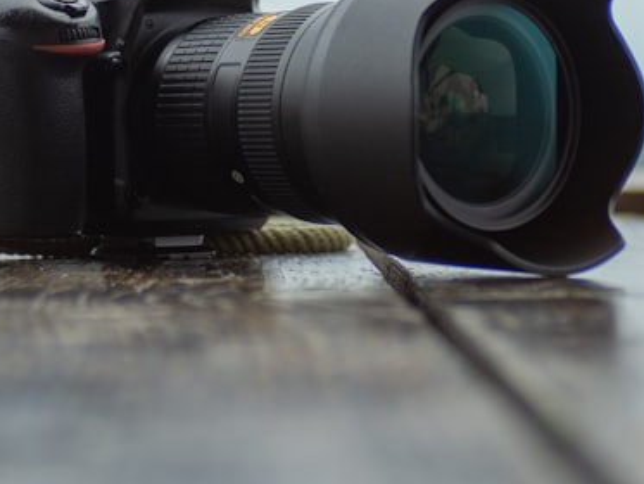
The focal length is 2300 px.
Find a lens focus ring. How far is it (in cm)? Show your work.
Pixel: (270, 114)
Edge pixels: (266, 204), (278, 18)
Size in the image = √((278 - 266)² + (204 - 18)²) = 186 px
Actual size ≈ 6.2 cm
Distance from the camera = focal length × actual size / size in the image = 2300 × 6.2 / 186 = 76.7 cm
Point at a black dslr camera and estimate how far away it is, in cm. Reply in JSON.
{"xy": [278, 108], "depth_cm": 74.1}
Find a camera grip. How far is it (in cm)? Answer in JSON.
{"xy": [14, 120], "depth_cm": 79.4}
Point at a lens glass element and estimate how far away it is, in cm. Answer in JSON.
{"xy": [491, 109], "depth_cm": 73.7}
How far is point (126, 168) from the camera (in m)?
0.818
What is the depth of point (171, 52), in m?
0.828
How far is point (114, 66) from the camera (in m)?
0.819
